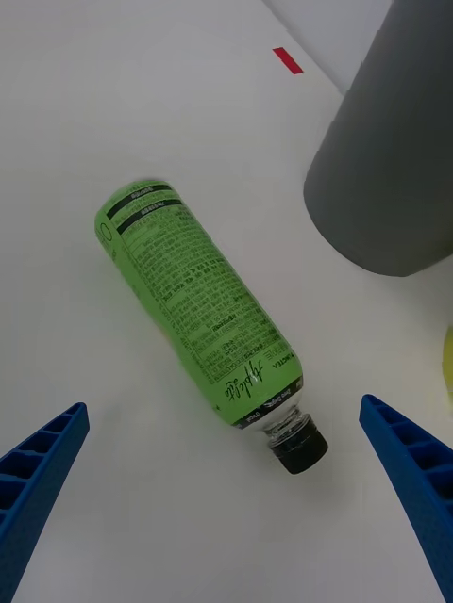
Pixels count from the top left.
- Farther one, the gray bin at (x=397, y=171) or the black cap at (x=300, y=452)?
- The gray bin is further.
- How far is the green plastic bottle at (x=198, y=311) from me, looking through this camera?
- It's roughly 21.4 centimetres from the lens.
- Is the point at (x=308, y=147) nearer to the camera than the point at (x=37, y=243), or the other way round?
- The nearer one is the point at (x=37, y=243).
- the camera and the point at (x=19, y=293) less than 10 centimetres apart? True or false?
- False
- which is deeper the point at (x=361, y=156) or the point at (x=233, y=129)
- The point at (x=233, y=129) is farther.
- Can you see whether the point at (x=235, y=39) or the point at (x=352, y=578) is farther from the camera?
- The point at (x=235, y=39) sits farther back.
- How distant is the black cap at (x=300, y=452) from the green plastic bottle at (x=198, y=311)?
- They're about 10.1 centimetres apart.
